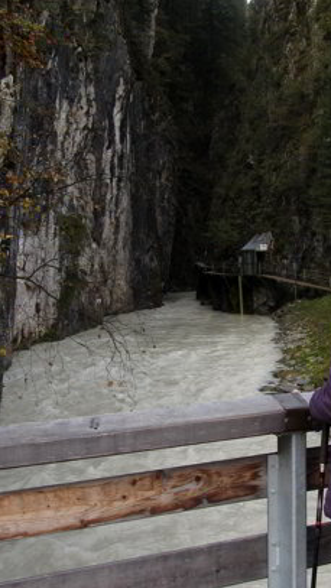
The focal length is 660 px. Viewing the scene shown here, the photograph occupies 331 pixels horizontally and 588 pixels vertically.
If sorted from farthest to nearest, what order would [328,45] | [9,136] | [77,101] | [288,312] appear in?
1. [328,45]
2. [288,312]
3. [77,101]
4. [9,136]

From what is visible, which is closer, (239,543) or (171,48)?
(239,543)

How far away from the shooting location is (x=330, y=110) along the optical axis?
111 ft

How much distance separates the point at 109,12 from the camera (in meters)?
27.9

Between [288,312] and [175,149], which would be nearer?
[288,312]

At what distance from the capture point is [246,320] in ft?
109

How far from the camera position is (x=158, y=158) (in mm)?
40626

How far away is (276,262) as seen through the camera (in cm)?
3884

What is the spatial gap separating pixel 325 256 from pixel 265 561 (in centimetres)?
3430

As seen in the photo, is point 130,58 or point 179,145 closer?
point 130,58

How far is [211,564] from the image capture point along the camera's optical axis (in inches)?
98.7

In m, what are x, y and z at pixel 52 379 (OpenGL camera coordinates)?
(-2.96, -2.25, -17.35)

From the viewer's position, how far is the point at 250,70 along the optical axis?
161 ft

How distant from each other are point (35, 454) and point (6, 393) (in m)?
14.1

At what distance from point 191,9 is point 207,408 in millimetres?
54520

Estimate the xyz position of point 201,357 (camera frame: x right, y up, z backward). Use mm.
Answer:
(1132, -1995, -20572)

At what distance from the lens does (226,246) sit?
42.9 meters

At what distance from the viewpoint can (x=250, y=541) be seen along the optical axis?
2.58m

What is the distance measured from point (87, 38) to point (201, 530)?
67.1ft

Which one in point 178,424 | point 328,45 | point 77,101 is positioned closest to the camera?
point 178,424

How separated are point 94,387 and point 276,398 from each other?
45.4 feet

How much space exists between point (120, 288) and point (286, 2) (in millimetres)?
26258

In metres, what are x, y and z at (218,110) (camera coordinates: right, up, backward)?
(4.16, 14.20, -51.78)
